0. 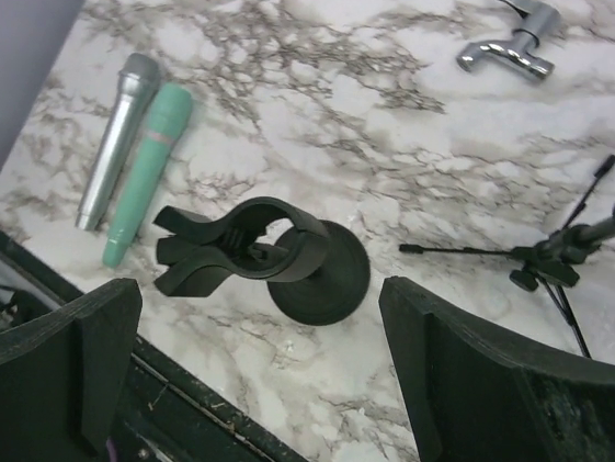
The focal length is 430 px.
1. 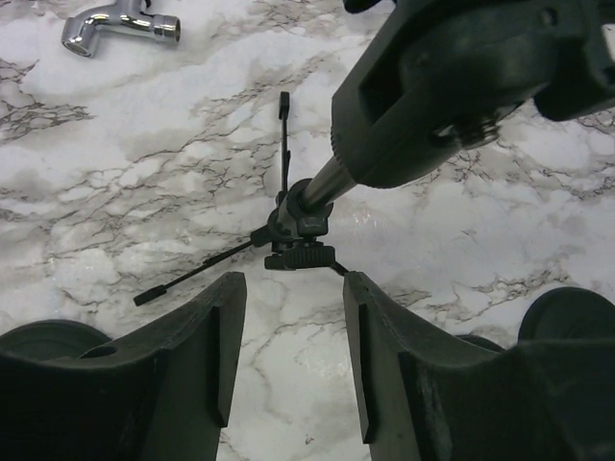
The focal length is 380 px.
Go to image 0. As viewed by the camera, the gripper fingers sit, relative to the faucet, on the left.
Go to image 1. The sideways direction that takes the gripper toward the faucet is left.
